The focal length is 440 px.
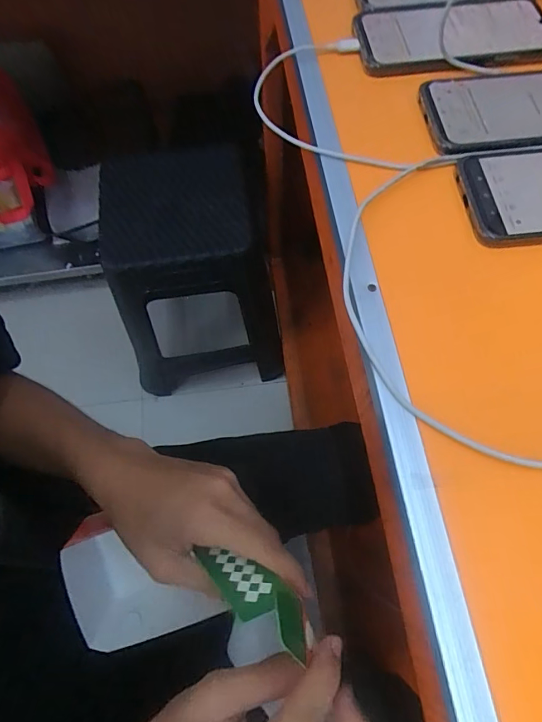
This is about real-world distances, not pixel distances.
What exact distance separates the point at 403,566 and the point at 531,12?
47.7cm

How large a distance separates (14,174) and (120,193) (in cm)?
37.1

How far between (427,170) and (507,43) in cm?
17.3

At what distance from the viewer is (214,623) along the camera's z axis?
0.371 m

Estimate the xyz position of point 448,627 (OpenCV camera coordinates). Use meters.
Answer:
(0.086, 0.129, 0.212)

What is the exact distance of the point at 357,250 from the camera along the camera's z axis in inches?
11.79

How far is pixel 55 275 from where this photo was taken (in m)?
1.131

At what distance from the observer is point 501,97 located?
349 mm

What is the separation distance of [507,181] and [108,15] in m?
0.849

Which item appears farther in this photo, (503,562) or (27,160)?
(27,160)

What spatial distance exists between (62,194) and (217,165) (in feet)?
1.267

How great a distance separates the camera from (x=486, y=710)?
0.199 meters

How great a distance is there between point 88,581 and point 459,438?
0.969 ft

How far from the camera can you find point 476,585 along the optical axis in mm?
245

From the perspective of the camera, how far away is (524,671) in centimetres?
22.8

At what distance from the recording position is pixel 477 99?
0.347m

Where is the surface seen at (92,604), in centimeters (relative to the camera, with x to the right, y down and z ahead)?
(-14.0, 19.1, 34.3)

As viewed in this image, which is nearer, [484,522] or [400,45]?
[484,522]

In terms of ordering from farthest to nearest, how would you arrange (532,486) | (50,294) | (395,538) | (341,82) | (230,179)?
(50,294)
(230,179)
(341,82)
(395,538)
(532,486)

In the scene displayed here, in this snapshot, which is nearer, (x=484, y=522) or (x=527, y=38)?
(x=484, y=522)

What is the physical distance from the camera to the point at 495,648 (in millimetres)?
235

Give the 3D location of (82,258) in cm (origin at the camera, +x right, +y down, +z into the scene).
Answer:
(-48.7, -26.4, 113.0)

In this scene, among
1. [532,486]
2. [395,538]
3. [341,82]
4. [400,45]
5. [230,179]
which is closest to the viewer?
[532,486]
